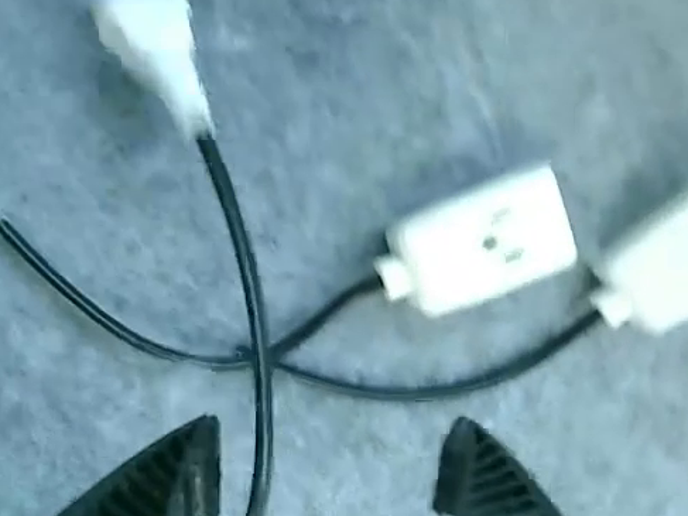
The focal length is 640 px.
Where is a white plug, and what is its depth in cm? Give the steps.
Location: (493, 239)
Edges: (383, 283), (565, 210)
Span in the image = sqrt((565 - 383)**2 + (283 - 210)**2) = 196 px
Real span ~ 5.9 cm
Distance from the camera = focal length * real span / span in the image = 640 * 5.9 / 196 = 19.3 cm
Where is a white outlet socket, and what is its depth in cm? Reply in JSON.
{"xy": [654, 274], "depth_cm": 20.0}
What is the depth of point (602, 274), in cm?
20.6
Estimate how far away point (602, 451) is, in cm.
22.6
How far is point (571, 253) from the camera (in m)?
0.19
